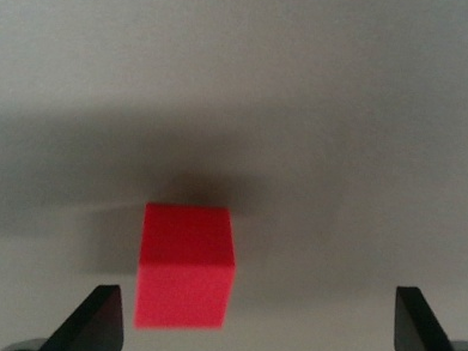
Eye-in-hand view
[request] Can you estimate how wide the red cube actually is? A rough figure will do.
[reply] 3 centimeters
[request] Distance of the red cube from the lens?
1. 83 centimeters
2. 28 centimeters
3. 49 centimeters
4. 16 centimeters
[reply] 4
